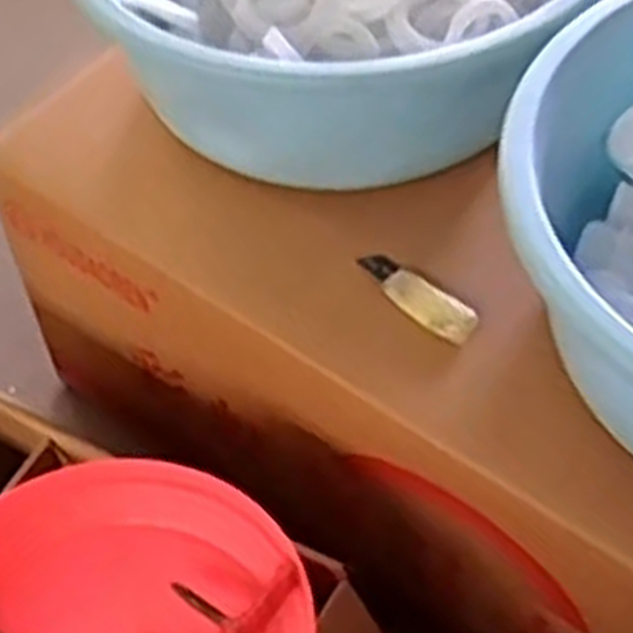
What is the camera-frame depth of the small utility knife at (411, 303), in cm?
72.5
